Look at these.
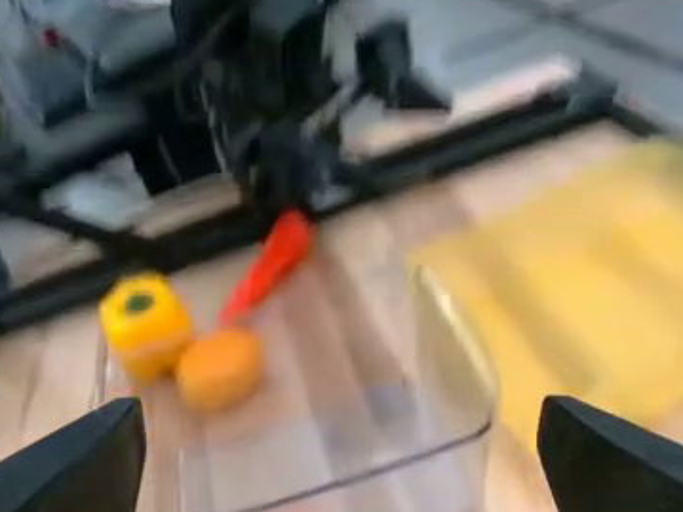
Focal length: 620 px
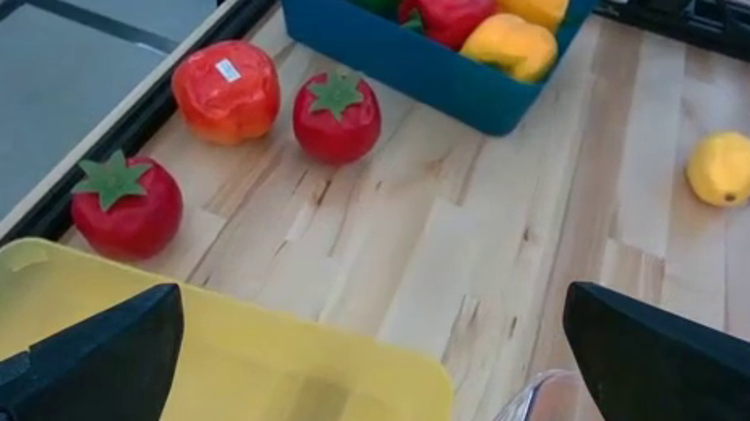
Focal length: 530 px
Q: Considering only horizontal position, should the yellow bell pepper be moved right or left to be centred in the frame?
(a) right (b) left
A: (b)
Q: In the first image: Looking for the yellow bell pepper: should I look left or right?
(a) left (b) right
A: (a)
